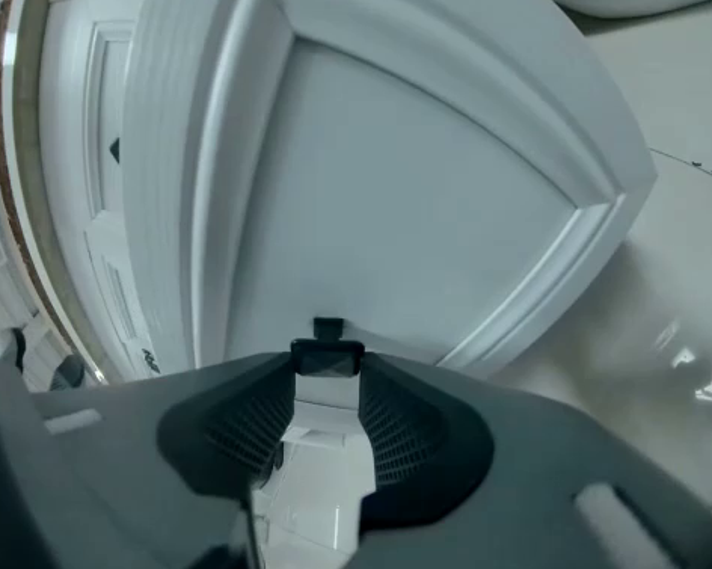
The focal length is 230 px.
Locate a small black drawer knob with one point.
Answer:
(329,355)

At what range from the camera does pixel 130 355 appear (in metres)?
0.373

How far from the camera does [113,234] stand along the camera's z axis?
0.604 ft

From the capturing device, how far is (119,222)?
0.176 metres

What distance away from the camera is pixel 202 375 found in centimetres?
6.8
